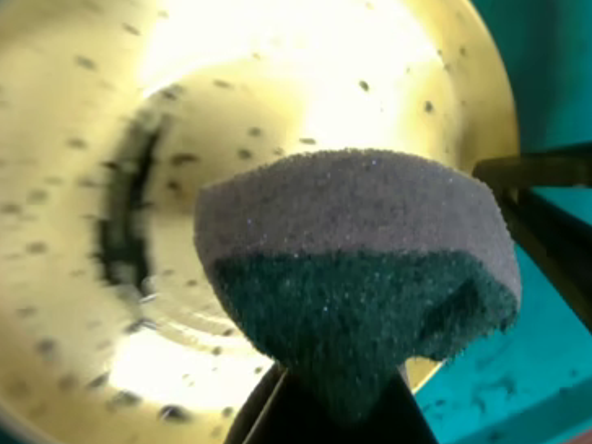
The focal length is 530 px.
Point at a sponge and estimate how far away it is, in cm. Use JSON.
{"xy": [355, 241], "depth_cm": 6.9}
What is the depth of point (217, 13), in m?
0.156
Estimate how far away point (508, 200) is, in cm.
19.1
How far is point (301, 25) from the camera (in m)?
0.168
